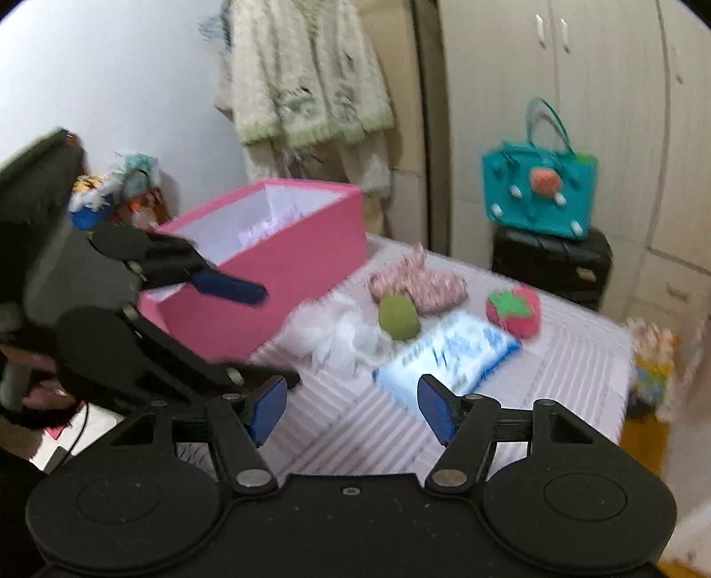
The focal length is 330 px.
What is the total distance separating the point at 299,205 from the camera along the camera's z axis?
1.598 ft

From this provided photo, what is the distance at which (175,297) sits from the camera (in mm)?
249

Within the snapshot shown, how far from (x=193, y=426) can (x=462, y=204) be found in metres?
1.119

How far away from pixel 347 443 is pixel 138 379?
0.567ft

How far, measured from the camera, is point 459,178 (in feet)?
3.266

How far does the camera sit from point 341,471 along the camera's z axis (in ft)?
0.740

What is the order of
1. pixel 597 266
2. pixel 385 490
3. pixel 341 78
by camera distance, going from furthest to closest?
pixel 341 78
pixel 597 266
pixel 385 490

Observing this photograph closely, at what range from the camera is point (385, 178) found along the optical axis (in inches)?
49.52

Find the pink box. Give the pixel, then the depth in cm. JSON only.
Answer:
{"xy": [284, 266], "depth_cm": 34.1}

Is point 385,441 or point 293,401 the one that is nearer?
point 385,441

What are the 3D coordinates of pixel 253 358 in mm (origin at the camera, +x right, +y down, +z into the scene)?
(-101, 51, 333)

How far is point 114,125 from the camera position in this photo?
95.4 centimetres

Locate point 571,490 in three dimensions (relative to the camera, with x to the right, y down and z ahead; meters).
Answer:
(0.040, 0.033, 0.044)

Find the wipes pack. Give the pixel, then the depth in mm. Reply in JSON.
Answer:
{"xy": [449, 351], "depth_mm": 290}

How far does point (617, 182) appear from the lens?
0.667 meters

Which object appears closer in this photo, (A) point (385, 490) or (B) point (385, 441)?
(A) point (385, 490)

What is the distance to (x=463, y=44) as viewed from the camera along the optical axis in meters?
0.711

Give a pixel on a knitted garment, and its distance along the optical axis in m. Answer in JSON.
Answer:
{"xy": [306, 75], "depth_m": 0.826}

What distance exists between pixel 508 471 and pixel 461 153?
108.6cm

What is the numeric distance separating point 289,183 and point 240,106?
56.1cm
